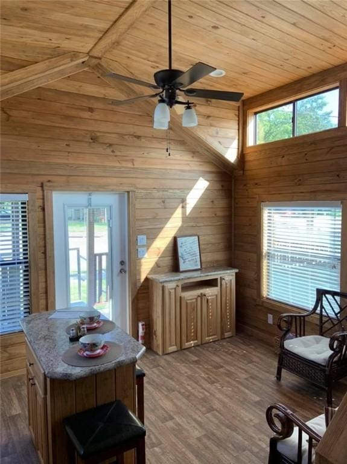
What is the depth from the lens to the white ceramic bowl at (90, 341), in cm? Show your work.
Opposite edges: (78, 341), (104, 341)
Physical size across the line of sight ≈ 15.3 cm
Size in the image = 104 - 78 = 26 px
Focal length ≈ 350 px
Distance = focal length × physical size / size in the image = 350 × 15.3 / 26 = 206.0 cm
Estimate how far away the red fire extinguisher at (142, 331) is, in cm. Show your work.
Opposite edges: (141, 321), (141, 344)
Physical size across the line of sight ≈ 29.1 cm
Size in the image = 344 - 321 = 23 px
Distance = focal length × physical size / size in the image = 350 × 29.1 / 23 = 442.8 cm
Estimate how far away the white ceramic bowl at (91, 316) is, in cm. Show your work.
Opposite edges: (79, 317), (100, 317)
Physical size across the line of sight ≈ 15.5 cm
Size in the image = 100 - 79 = 21 px
Distance = focal length × physical size / size in the image = 350 × 15.5 / 21 = 258.3 cm
